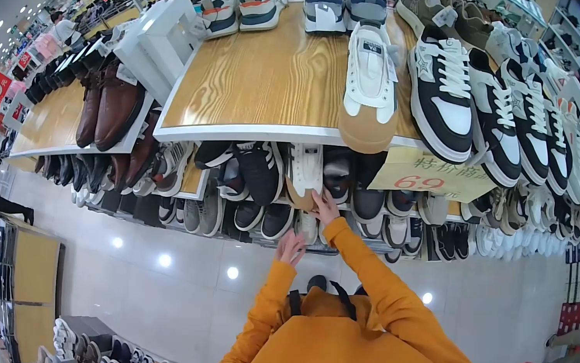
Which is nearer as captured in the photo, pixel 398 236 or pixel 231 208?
pixel 398 236

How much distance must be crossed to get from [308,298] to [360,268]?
0.627 ft

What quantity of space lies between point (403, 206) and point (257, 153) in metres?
0.413

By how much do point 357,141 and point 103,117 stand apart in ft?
1.613

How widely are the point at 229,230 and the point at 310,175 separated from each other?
0.605m

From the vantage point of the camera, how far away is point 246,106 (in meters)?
0.400

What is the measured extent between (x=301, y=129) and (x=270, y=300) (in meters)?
0.350

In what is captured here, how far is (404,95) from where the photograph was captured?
37.6cm

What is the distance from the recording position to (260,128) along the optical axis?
0.381 metres

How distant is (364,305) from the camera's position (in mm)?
572

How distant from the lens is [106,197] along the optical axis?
96.2cm

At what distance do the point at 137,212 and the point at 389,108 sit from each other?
4.434 feet

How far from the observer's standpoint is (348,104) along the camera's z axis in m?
0.319

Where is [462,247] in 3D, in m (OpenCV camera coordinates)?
(0.830, 0.283, 0.879)

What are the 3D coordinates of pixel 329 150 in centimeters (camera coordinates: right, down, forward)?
(10.7, -8.4, 63.4)

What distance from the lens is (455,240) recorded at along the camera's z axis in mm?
880

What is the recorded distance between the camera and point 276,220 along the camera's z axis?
0.920m

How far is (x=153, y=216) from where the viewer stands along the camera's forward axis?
4.053 ft

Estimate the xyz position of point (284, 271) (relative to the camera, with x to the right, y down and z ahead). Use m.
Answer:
(-0.010, 0.197, 0.496)

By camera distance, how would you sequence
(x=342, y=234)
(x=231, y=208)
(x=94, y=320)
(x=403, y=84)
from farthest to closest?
(x=94, y=320) > (x=231, y=208) > (x=342, y=234) > (x=403, y=84)

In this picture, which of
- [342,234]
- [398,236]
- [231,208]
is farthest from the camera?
[231,208]

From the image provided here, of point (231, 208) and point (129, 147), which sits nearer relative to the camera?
point (129, 147)
